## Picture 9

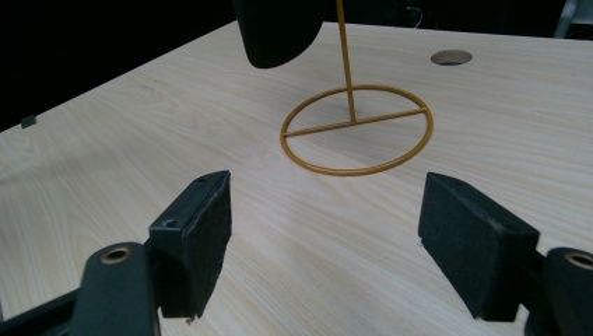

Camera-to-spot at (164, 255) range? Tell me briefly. Looks like 2.6 inches.
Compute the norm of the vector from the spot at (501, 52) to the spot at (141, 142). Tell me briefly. Around 18.6 inches.
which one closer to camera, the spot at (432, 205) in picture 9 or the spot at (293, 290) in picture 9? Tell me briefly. I'd say the spot at (432, 205) in picture 9.
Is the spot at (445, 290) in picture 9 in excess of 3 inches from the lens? yes
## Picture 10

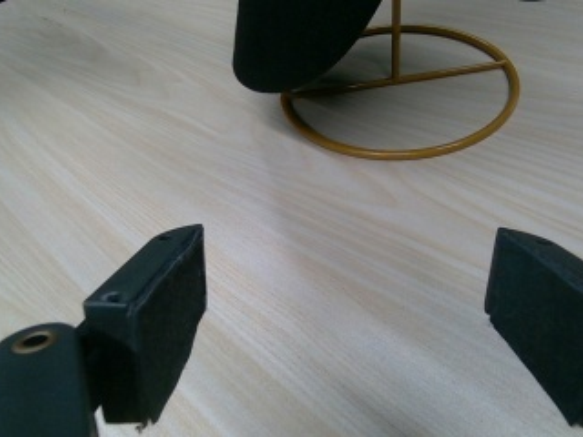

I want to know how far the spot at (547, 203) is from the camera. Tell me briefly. It's roughly 7.4 inches from the lens.
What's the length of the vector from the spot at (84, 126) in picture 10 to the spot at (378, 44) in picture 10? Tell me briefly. Roughly 9.2 inches in a straight line.
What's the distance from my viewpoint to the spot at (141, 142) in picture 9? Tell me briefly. Its depth is about 15.7 inches.
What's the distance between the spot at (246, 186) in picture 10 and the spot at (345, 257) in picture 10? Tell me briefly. Estimated: 3.0 inches.
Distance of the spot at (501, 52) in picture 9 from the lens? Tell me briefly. About 14.8 inches from the camera.
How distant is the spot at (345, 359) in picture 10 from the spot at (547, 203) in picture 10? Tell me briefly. Best guess: 5.0 inches.
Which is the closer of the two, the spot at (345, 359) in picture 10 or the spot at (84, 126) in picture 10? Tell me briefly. The spot at (345, 359) in picture 10, it seems.
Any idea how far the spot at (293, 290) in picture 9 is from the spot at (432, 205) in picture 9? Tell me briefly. approx 5.5 inches
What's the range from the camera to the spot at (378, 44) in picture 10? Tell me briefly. Around 12.2 inches.
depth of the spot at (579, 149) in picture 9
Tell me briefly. It's roughly 9.5 inches from the lens.
